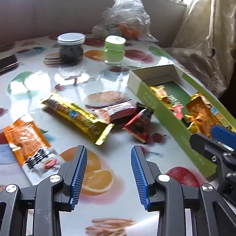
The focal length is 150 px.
Operator: Let me check the distance from the white lid seen at [71, 37] to the green-and-white box seen at [166, 116]. Measure in cm.
Robot: 29.5 cm.
Operator: whats closer to the camera the green-and-white box seen at [166, 116] or the plastic bag seen at [127, 17]
Robot: The green-and-white box.
Operator: the small green jar seen at [113, 50], width
Measure in cm.
Robot: 5.1 cm.
Operator: Which object, the long gold bar seen at [77, 116] or the curtain seen at [212, 21], has more distance to the camera?
Robot: The curtain.
